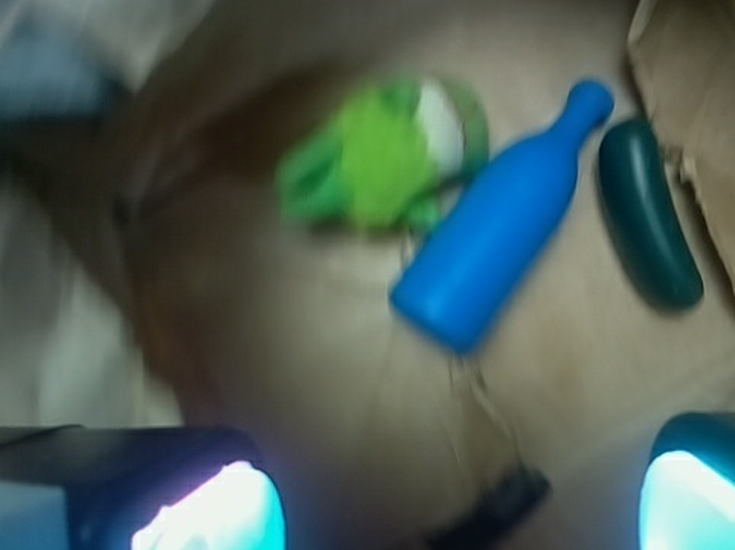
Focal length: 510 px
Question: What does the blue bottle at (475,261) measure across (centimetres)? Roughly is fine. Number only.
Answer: 3

